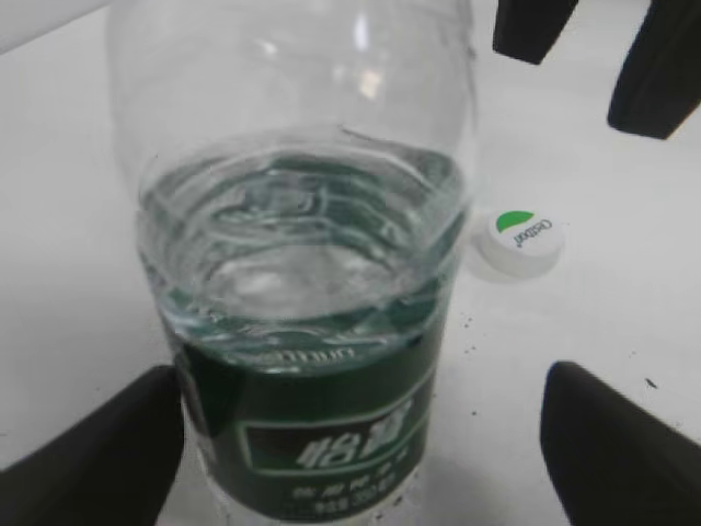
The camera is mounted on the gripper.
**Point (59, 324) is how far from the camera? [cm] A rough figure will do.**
20 cm

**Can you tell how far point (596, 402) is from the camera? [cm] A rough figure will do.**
10 cm

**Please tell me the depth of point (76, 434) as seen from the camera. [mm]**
89 mm

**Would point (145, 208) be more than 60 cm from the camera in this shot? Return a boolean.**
False

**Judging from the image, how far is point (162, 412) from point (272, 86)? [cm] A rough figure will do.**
28 cm

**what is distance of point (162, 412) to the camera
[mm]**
107 mm

